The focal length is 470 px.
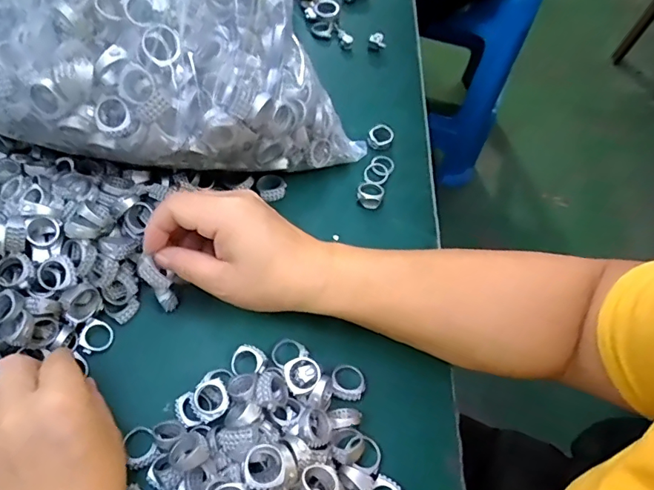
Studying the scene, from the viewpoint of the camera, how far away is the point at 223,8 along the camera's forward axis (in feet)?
1.116

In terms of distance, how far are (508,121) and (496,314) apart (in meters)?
1.006

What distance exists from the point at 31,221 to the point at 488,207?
1138 mm

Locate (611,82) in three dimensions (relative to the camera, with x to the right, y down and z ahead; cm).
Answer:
(76.0, -43.1, 142.6)

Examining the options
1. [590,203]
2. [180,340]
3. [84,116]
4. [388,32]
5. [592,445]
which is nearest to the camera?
[84,116]

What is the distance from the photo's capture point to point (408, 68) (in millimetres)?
490

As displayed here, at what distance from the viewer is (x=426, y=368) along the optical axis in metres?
0.332

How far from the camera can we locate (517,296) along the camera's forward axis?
0.998 feet

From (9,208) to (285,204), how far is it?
205 millimetres

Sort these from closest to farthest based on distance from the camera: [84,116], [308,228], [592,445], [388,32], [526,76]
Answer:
[84,116] → [308,228] → [592,445] → [388,32] → [526,76]

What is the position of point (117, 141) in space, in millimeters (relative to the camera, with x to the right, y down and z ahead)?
(-137, -67, 301)

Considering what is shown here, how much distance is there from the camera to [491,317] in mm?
307

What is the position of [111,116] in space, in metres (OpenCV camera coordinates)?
(-0.141, -0.084, 0.303)

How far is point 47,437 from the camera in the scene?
0.207 meters

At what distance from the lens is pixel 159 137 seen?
29.9 centimetres

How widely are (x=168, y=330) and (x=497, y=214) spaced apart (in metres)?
1.083

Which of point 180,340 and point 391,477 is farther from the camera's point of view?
point 180,340

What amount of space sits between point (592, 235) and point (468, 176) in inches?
14.08

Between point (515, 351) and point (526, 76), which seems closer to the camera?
point (515, 351)

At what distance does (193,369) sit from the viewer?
0.319 meters

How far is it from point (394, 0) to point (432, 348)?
0.396 m

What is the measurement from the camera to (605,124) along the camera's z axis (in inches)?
50.13

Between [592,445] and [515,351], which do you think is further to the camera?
[592,445]
